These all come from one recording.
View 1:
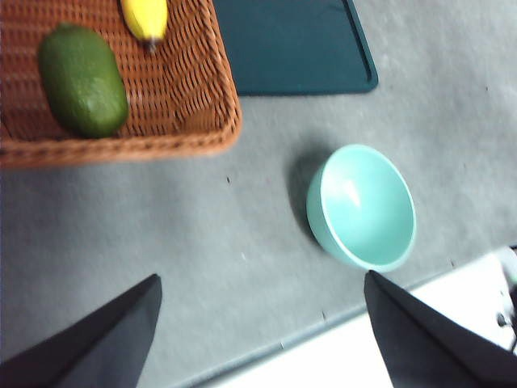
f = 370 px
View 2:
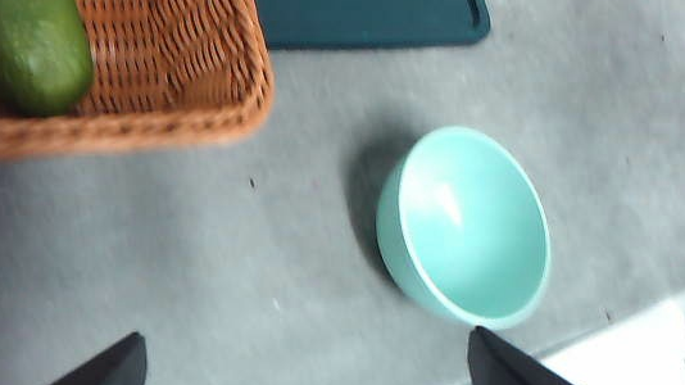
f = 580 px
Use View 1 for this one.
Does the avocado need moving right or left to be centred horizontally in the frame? right
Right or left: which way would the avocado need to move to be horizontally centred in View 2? right
